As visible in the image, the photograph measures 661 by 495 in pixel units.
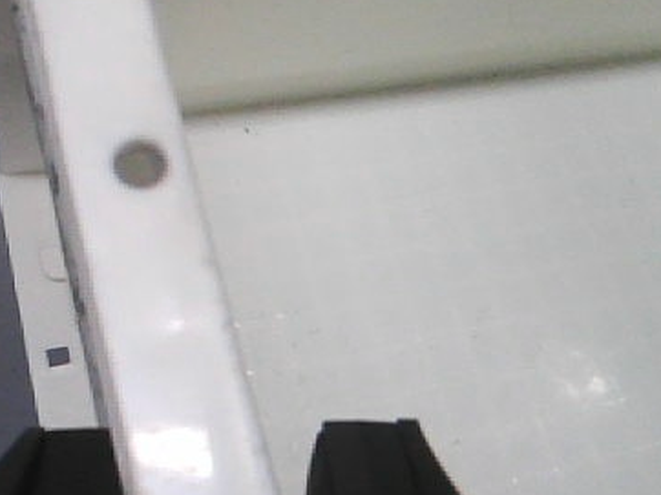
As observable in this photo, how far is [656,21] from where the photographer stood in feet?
1.33

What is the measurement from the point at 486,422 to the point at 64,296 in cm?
19.4

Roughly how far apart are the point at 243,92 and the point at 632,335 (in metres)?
0.18

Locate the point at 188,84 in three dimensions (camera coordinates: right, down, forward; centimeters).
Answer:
(-5.8, -6.7, 36.7)

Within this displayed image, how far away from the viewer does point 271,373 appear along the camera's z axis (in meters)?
0.35

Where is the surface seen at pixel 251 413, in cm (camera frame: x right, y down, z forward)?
(-0.9, 1.8, 9.9)

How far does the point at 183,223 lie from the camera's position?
0.10 meters

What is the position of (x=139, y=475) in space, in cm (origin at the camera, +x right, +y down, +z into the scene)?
(-2.0, 2.4, 9.3)

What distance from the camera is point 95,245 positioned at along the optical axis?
10.0 cm

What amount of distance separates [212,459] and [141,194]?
0.03 meters

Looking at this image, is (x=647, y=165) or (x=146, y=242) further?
(x=647, y=165)

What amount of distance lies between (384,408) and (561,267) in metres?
0.10

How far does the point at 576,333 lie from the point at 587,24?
0.13 meters

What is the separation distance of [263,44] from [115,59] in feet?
0.74

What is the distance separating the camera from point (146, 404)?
0.312ft

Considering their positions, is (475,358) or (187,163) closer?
(187,163)

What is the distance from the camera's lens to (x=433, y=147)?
370 millimetres

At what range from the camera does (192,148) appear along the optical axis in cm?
38.1

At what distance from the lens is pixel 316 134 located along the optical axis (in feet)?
1.16

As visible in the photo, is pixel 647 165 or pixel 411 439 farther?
pixel 647 165

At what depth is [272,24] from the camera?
32.1 centimetres
